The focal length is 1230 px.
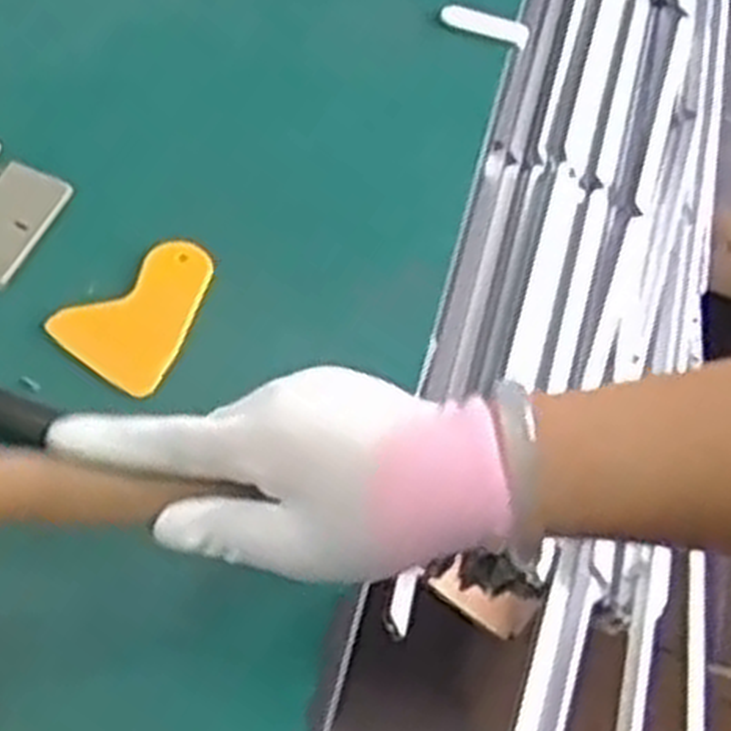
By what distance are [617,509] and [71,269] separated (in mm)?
341

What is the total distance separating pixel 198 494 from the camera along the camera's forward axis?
0.47m

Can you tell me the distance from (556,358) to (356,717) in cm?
49.9

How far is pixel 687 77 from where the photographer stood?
107.0 cm

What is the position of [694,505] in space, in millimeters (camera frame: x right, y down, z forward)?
(126, 54, 486)

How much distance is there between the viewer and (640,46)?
42.30 inches

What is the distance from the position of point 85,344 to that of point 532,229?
1.365ft

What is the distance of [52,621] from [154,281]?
20.3 cm

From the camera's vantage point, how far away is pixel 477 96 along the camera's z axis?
0.85 metres

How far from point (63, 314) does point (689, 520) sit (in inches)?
13.31

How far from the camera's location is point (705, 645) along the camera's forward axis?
0.85 m

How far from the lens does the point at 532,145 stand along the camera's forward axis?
0.94 metres

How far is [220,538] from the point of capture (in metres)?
0.47

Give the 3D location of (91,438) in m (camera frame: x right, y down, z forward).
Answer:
(-0.105, 0.028, 0.465)

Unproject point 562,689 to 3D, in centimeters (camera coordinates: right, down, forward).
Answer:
(11.0, 18.1, 70.9)

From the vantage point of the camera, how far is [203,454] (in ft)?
1.53

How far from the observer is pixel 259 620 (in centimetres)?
55.2
